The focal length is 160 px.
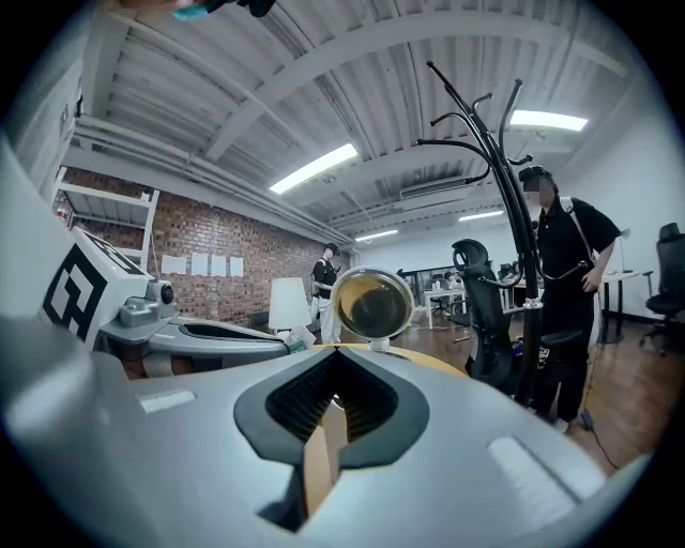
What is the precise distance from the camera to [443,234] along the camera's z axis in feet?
13.79

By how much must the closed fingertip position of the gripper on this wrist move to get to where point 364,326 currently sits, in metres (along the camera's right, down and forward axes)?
(0.043, 0.038, 0.138)

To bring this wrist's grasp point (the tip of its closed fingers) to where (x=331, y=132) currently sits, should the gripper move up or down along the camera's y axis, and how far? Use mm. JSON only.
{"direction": "up", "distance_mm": 1797}

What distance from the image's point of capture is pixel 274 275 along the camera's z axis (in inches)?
114.89

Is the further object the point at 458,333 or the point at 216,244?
the point at 458,333

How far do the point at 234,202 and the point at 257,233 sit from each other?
65.6cm

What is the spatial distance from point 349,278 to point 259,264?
2809 millimetres

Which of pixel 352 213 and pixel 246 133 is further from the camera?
pixel 352 213

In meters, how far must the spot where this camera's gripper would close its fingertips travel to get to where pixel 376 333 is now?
0.16

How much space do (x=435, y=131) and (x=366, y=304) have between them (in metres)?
2.73

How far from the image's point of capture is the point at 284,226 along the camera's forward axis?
329.2 cm

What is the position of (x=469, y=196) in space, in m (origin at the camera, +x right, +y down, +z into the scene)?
(2.910, -1.651, 2.966)

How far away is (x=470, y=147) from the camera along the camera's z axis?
344mm

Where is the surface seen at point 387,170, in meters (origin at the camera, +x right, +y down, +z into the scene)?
(0.704, -1.491, 2.206)

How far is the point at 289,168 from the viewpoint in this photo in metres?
2.31

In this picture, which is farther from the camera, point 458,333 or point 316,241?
point 316,241

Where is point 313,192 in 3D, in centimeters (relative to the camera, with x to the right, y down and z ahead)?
(-50.6, -136.1, 270.9)

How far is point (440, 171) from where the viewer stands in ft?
8.36

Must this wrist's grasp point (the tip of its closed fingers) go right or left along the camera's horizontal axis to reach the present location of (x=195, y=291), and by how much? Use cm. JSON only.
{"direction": "left", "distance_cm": 185.7}

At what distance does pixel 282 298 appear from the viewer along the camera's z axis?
0.53 metres

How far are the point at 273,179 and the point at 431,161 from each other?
8.392 feet

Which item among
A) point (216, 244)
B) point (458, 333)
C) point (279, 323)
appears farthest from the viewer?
point (458, 333)

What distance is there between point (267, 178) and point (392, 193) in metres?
2.55

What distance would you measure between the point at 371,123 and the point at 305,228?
2.79 meters

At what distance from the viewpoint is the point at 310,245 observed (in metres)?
4.09

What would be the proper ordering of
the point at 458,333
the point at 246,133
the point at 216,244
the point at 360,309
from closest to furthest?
the point at 360,309, the point at 246,133, the point at 216,244, the point at 458,333

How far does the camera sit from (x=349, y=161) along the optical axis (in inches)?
90.48
